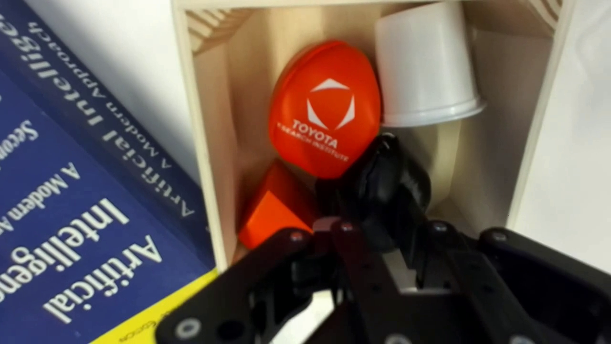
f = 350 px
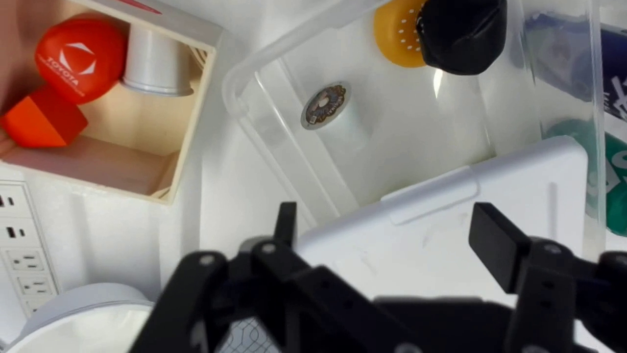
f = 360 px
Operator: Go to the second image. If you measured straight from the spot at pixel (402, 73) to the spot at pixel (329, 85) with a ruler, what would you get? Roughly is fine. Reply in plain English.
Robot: It's about 6 centimetres.
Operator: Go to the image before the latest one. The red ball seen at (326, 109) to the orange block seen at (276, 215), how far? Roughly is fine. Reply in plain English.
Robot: My estimate is 5 centimetres.
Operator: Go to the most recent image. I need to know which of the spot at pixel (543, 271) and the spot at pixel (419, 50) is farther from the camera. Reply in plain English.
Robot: The spot at pixel (419, 50).
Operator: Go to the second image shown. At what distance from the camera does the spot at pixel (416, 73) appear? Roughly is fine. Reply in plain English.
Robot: The depth is 31 centimetres.
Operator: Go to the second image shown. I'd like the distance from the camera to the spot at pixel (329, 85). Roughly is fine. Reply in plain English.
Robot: The depth is 31 centimetres.
